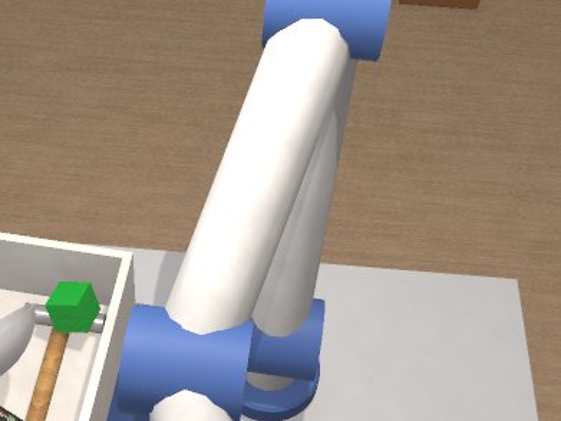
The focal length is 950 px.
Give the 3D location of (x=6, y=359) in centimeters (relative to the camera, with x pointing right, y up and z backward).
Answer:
(-30.4, -16.6, -102.9)

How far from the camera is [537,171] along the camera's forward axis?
265.5 centimetres

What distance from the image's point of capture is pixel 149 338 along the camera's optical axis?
2.690 ft

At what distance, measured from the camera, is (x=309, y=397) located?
1.203m

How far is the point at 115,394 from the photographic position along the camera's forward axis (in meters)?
1.211

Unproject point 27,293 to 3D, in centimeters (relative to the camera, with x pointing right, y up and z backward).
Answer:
(-35.0, -11.5, -129.2)

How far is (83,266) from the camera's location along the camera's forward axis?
1227 millimetres

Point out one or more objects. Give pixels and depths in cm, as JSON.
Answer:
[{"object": "cube", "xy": [73, 306], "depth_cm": 118.5}]

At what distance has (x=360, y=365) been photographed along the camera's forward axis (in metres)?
1.276

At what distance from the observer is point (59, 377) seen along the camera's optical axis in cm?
121.5

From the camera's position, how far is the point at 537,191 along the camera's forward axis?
2.608 meters
